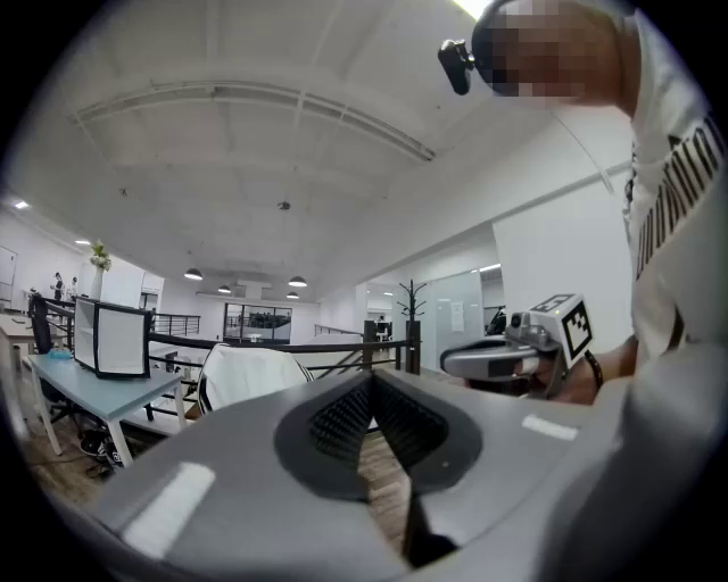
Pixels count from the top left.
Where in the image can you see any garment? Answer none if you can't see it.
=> [253, 376]
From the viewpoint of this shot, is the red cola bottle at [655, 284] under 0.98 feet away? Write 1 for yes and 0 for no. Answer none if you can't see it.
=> none
